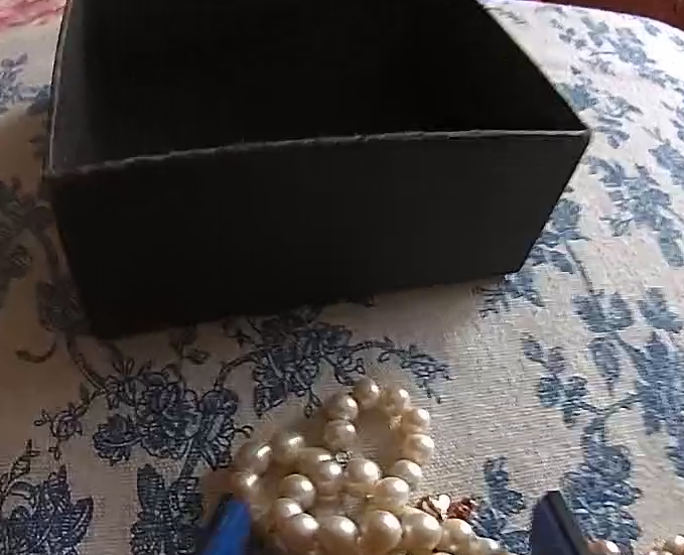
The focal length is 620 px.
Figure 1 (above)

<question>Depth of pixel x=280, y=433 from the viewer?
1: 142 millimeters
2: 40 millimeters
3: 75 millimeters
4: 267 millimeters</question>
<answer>1</answer>
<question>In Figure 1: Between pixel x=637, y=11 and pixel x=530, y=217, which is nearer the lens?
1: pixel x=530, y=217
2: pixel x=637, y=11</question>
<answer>1</answer>
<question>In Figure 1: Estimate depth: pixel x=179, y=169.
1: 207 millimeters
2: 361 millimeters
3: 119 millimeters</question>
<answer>3</answer>
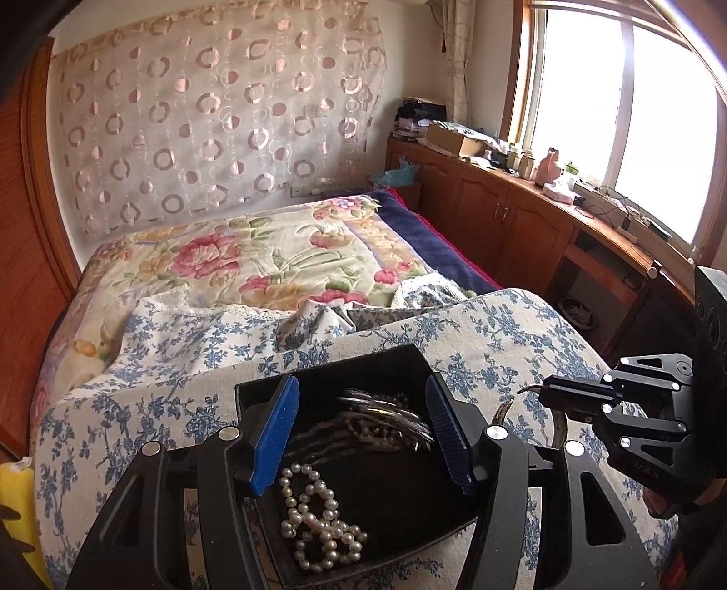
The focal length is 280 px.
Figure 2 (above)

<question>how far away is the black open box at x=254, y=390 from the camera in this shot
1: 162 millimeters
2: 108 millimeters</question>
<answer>1</answer>
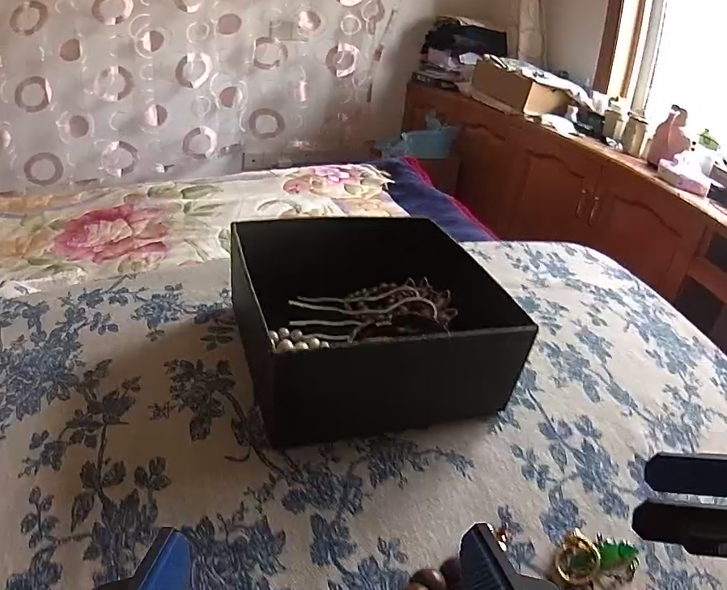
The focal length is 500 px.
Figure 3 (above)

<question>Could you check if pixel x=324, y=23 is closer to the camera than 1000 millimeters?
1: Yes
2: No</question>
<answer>2</answer>
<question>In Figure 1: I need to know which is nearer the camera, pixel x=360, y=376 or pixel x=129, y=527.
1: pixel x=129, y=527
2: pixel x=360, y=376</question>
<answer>1</answer>
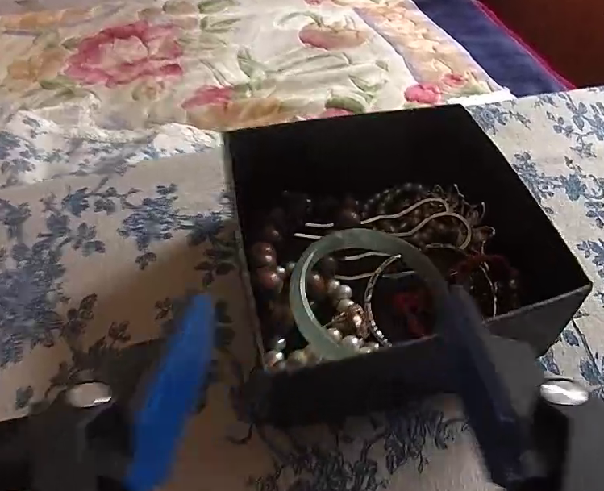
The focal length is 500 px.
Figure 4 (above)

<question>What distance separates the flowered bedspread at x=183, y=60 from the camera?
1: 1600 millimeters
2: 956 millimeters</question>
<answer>2</answer>
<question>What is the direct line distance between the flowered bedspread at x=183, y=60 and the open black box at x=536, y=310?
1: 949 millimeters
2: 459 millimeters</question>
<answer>1</answer>
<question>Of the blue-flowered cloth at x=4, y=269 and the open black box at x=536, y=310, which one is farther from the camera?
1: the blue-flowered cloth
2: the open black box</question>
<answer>1</answer>
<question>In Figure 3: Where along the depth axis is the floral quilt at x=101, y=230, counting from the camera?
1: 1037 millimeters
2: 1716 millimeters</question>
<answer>1</answer>
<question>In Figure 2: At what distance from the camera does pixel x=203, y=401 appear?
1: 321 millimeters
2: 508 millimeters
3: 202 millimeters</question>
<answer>3</answer>
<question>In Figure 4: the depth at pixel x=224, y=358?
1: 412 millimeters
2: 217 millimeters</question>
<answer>2</answer>
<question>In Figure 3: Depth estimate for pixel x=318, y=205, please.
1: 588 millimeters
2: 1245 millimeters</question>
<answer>2</answer>
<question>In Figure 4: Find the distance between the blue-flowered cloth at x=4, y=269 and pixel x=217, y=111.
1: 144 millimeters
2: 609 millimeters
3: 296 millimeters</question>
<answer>2</answer>
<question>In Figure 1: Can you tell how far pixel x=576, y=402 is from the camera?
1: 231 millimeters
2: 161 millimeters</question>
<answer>2</answer>
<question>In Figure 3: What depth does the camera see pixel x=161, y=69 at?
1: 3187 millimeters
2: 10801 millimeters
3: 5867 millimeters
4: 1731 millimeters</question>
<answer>4</answer>
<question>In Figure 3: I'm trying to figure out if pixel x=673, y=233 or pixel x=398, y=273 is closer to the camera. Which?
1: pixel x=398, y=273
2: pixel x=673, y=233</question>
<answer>1</answer>
